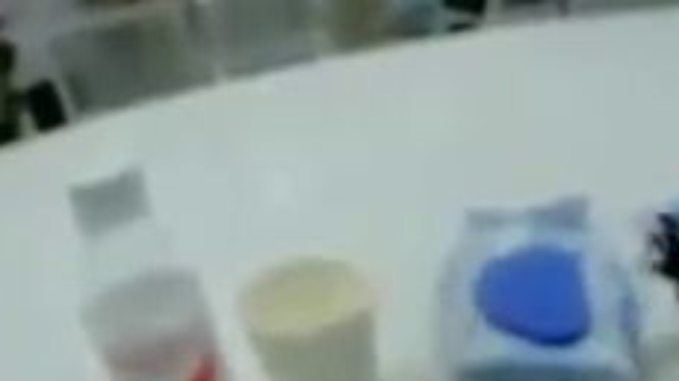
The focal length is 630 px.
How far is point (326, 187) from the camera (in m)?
0.637
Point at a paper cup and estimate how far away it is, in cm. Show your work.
Pixel: (308, 311)
Opposite edges: (258, 349), (373, 349)
Span in pixels = 373 − 258 = 115 px
Real span ≈ 5.8 cm
Depth = focal length × real span ÷ span in pixels = 630 × 5.8 ÷ 115 = 31.8 cm
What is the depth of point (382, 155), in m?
0.706
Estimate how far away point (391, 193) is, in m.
0.614
